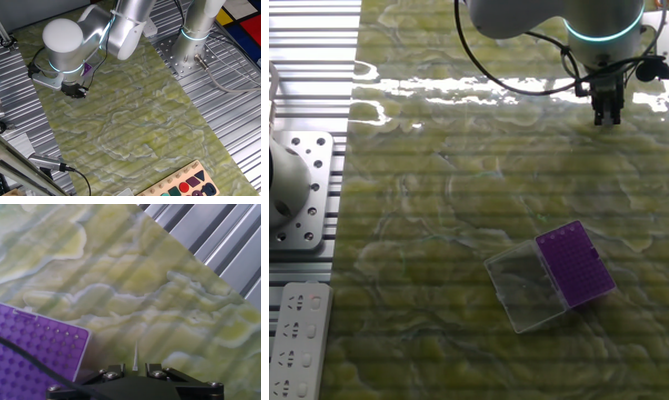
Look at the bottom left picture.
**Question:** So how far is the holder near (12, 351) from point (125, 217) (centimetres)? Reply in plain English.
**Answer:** Roughly 18.8 cm in a straight line.

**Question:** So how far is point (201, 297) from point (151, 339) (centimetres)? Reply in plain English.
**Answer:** Roughly 7.7 cm in a straight line.

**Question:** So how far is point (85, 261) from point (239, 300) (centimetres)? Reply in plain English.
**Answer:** Roughly 18.5 cm in a straight line.

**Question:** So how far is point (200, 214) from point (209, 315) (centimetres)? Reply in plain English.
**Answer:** Roughly 12.5 cm in a straight line.

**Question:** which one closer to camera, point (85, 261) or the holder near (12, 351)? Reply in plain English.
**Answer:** I'd say the holder near (12, 351).

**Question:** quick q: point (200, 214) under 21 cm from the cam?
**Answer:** No.

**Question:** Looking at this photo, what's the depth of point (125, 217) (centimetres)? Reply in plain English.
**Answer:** Point (125, 217) sits about 29.3 cm away.

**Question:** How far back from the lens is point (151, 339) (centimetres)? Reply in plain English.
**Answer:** The camera is 27.5 cm from point (151, 339).

